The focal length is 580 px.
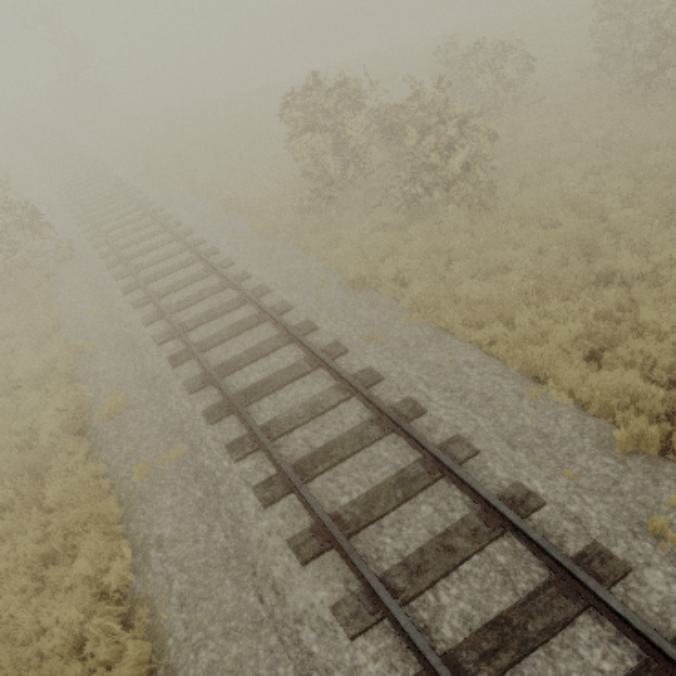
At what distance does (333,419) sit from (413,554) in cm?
258

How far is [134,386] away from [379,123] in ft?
29.9

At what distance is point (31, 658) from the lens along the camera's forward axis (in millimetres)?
6422

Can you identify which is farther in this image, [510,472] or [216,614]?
[510,472]

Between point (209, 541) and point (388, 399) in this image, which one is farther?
point (388, 399)

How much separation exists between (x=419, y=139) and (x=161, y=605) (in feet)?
35.2

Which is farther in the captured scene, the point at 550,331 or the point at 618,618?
the point at 550,331

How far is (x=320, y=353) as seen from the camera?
9234 mm

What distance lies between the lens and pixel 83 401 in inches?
415

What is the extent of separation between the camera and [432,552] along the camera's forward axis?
601 cm

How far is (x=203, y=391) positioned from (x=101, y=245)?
9419 mm

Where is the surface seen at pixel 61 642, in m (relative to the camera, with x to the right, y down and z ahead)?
(-3.27, 3.59, 6.70)

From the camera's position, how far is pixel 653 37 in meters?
15.9

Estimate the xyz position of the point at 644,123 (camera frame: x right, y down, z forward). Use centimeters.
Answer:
(777, -545, 1528)

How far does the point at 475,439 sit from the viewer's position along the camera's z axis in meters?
7.28

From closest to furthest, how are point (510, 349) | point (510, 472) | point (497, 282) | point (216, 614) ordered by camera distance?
point (216, 614) < point (510, 472) < point (510, 349) < point (497, 282)

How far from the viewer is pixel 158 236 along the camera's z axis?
16.5 metres

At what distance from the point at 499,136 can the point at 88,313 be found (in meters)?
12.3

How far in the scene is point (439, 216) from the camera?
45.0 ft

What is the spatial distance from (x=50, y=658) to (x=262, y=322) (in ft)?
20.4

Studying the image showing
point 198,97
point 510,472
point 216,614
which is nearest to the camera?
point 216,614

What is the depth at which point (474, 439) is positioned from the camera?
728 centimetres
